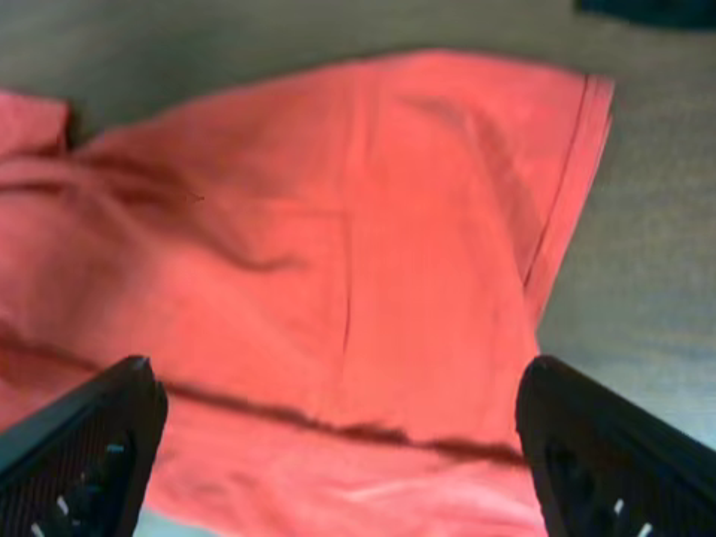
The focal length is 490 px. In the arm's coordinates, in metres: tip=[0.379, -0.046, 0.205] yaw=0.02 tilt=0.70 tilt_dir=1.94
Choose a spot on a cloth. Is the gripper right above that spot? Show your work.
Cloth: pixel (299, 239)
Going straight down, the gripper lands at: (437, 397)
Offset right in the image ≈ -0.088 m
Offset up in the image ≈ 0.103 m
Image right, in the arm's axes = (cos(yaw), sin(yaw)) = (cos(0.02), sin(0.02)) = (1.000, 0.020)
Image up, in the arm's axes = (-sin(yaw), cos(yaw)) = (-0.020, 1.000)
Move = offset right × image right + offset up × image up = -0.088 × (1.000, 0.020) + 0.103 × (-0.020, 1.000) = (-0.090, 0.101) m
Goal = tip + move = (0.379, -0.046) + (-0.090, 0.101) = (0.289, 0.055) m
Distance to move = √((-0.090)² + 0.101²) = 0.135 m
Lined up (within 0.02 m)? 0.135 ≥ 0.02, so no
